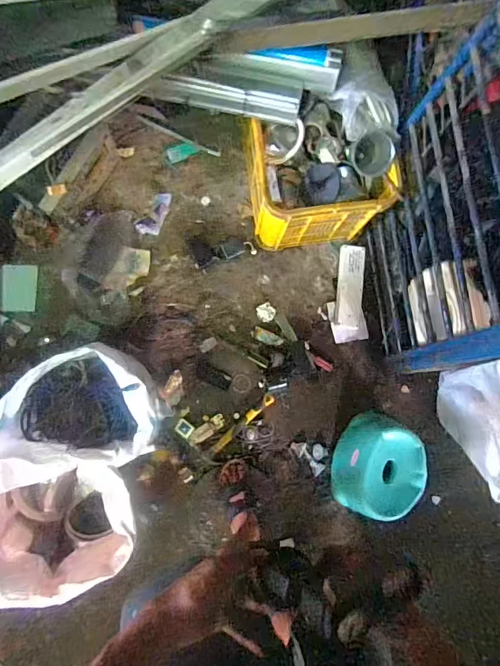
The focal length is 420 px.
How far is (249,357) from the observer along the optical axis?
1.279 m

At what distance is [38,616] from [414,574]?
1086mm

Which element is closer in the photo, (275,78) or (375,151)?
(275,78)

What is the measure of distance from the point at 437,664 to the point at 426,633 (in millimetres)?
80

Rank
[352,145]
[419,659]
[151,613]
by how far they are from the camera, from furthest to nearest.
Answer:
[419,659] > [352,145] > [151,613]

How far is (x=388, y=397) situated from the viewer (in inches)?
52.12

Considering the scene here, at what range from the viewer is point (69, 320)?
1.183 meters

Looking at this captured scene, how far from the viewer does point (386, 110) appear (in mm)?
1054

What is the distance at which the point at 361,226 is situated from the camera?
1234 mm

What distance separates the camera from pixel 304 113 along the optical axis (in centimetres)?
109.4

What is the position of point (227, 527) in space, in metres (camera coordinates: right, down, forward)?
(-0.064, 0.555, 1.188)

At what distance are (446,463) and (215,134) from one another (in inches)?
50.55

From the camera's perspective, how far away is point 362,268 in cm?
131.6

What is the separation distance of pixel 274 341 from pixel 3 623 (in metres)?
1.074

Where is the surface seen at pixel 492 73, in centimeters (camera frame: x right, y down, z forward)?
(46.8, -50.1, 80.3)

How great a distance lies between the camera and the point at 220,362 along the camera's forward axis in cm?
127.5

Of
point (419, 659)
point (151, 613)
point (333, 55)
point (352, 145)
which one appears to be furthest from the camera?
point (419, 659)

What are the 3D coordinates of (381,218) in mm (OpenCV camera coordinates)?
(395, -343, 1246)

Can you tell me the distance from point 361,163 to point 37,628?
5.153 ft

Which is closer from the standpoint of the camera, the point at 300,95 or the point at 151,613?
the point at 151,613

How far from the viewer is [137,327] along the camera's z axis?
125.8 cm

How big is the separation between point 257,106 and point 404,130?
0.383 meters

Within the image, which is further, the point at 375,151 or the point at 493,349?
the point at 375,151
